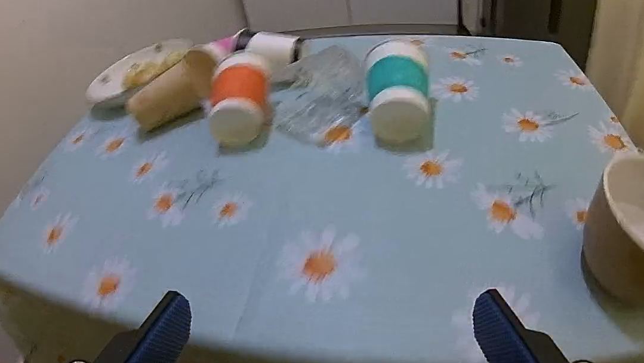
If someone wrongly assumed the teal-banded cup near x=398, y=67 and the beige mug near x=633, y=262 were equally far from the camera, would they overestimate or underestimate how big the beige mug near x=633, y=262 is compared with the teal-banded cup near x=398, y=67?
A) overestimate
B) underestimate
A
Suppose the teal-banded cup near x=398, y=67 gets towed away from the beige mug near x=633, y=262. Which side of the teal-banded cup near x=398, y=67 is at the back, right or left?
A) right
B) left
A
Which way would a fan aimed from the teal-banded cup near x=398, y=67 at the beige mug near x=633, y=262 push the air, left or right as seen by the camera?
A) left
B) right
B
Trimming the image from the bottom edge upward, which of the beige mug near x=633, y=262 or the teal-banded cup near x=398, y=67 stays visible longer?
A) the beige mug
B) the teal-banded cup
B
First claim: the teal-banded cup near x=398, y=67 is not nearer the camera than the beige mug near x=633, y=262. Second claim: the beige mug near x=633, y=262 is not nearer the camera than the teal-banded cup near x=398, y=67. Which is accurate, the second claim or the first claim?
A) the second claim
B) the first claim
B
